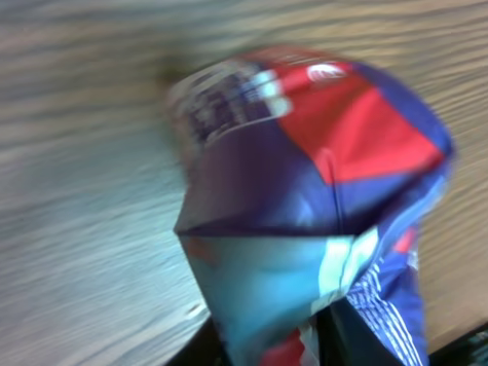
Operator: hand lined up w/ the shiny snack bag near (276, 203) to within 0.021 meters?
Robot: No.
